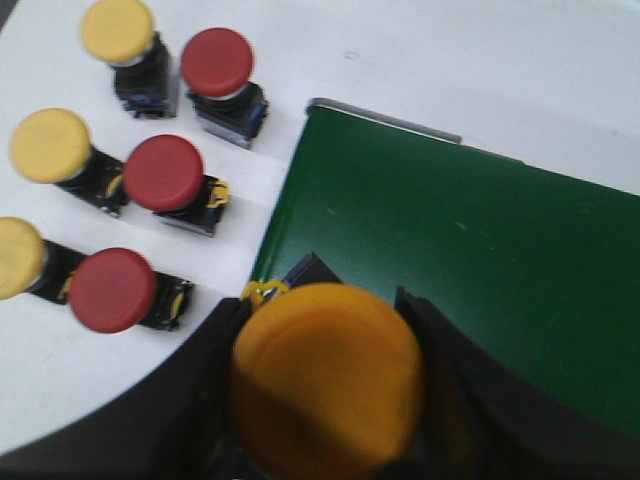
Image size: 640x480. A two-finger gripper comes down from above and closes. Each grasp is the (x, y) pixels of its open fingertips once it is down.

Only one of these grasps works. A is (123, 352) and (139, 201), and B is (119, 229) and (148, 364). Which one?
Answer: B

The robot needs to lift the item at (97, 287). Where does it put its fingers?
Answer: [[113, 356], [153, 237]]

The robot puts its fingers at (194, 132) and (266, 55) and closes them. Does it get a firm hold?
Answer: Yes

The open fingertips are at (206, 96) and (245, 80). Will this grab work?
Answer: No

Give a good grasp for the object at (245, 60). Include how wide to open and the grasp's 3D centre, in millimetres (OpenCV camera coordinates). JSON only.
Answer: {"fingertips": [[174, 105], [277, 72]], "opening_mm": 61, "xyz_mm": [-54, -73, 278]}

